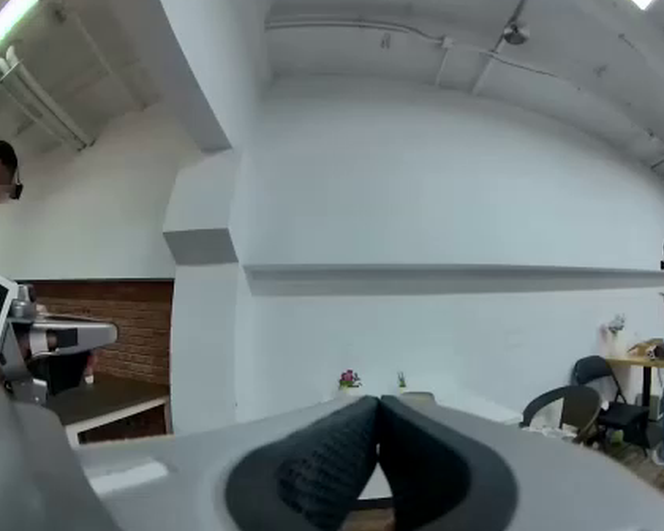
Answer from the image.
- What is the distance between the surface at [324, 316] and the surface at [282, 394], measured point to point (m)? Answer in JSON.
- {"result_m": 0.520}
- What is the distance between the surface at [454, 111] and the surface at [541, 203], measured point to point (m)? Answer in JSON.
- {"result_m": 1.019}
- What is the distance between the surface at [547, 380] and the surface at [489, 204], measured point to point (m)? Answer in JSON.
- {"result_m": 1.354}
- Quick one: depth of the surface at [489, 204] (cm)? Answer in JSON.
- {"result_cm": 135.2}
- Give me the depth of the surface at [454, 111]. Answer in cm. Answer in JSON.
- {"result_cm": 160.1}
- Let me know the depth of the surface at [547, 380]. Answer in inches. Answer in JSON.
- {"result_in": 45.8}
